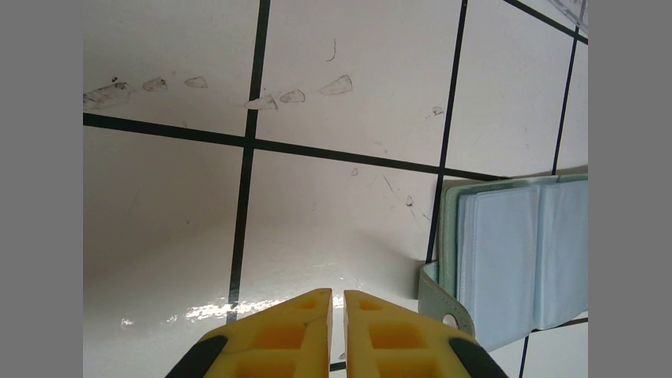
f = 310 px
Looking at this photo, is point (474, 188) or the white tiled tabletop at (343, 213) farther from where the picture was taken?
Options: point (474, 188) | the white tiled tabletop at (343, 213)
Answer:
point (474, 188)
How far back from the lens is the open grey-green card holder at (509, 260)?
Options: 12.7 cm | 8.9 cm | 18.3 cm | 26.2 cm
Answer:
18.3 cm
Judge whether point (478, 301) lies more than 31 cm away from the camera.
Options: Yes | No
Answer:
No
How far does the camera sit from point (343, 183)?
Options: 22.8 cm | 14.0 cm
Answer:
14.0 cm
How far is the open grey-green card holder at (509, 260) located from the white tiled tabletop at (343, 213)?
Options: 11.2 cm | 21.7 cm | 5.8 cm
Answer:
11.2 cm
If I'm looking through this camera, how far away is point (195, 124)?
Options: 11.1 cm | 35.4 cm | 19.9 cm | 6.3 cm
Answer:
11.1 cm
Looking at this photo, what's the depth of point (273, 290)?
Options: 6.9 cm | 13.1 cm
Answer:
13.1 cm
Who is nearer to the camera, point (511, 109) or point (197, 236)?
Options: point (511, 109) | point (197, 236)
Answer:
point (197, 236)
